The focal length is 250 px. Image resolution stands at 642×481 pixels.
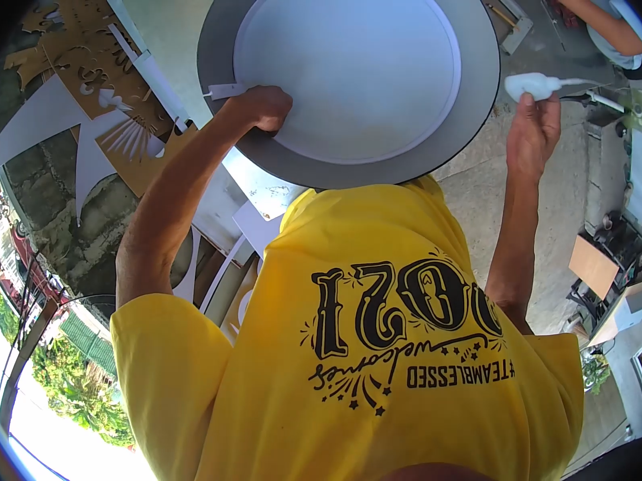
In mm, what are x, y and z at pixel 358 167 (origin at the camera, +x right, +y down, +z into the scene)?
(71, -139, 452)

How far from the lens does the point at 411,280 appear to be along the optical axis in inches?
8.97

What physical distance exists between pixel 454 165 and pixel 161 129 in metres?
1.64

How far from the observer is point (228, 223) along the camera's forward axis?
3.907ft

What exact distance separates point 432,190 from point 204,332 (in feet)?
1.28

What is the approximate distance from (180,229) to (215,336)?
0.13m

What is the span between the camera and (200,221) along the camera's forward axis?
1.17 m

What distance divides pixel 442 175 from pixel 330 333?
1325 millimetres

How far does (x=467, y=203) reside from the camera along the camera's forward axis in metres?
1.32

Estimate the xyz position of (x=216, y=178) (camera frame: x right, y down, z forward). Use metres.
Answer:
(-0.542, -0.319, 1.164)

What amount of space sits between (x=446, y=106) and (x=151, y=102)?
4.813 feet

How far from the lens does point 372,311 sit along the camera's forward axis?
205mm

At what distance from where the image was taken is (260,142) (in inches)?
16.67

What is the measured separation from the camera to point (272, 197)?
0.55 metres

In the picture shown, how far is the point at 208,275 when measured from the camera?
107.5 centimetres

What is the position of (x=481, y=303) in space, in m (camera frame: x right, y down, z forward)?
(0.145, 0.058, 0.184)

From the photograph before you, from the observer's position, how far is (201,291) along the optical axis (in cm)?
102.5
